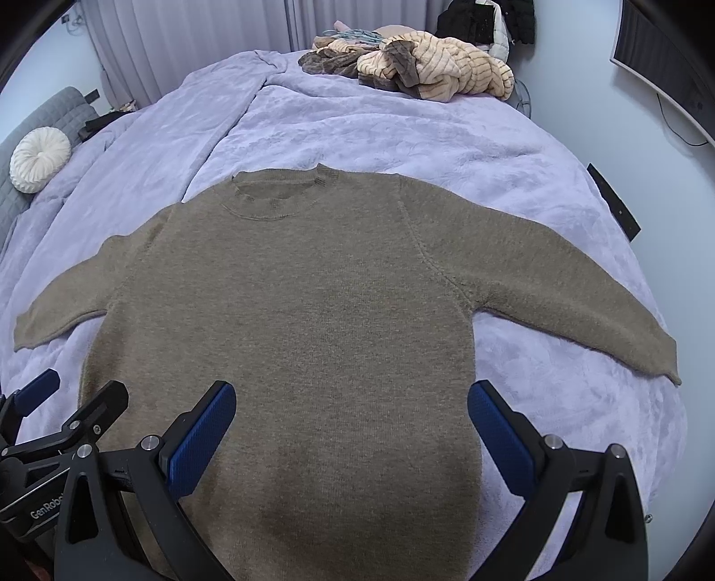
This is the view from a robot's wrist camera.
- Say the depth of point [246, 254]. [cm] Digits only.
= 28.0
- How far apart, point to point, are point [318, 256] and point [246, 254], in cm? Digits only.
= 8.2
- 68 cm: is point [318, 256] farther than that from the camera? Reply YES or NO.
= NO.
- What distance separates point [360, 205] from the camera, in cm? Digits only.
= 30.5
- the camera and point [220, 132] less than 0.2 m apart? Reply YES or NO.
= NO.
